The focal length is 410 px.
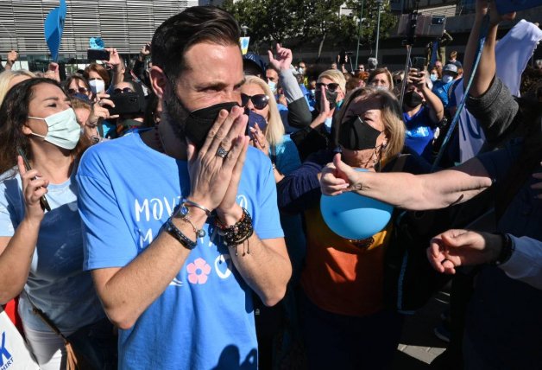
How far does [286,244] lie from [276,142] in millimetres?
759

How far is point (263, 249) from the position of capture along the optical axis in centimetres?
134

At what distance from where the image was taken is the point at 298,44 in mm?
36531

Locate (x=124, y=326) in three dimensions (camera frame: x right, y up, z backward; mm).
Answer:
(-438, -423, -1242)

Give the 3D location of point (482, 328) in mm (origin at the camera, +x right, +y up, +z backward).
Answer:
(833, -565, -1630)

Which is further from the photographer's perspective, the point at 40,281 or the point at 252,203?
the point at 40,281

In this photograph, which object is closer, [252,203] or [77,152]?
[252,203]

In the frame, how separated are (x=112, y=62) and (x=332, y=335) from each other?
472cm

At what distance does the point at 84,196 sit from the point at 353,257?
1328 millimetres

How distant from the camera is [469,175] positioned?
1681 millimetres

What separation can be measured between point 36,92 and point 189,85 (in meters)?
1.17

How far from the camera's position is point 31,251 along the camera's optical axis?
160cm

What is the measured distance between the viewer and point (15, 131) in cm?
198

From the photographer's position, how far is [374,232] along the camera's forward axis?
6.23 feet

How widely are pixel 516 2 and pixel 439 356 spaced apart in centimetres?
174

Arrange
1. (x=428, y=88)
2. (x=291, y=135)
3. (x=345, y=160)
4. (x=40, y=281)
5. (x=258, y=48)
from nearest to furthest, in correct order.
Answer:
(x=40, y=281) < (x=345, y=160) < (x=291, y=135) < (x=428, y=88) < (x=258, y=48)

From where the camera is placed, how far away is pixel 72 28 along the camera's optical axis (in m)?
21.3

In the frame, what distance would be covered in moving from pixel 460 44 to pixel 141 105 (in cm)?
2738

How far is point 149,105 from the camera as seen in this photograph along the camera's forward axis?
3025 mm

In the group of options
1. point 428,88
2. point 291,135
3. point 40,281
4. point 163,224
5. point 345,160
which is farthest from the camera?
point 428,88

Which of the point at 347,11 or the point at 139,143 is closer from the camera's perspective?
the point at 139,143

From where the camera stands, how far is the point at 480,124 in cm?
206

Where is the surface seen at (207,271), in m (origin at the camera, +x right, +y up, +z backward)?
(-0.21, -0.28, -1.35)
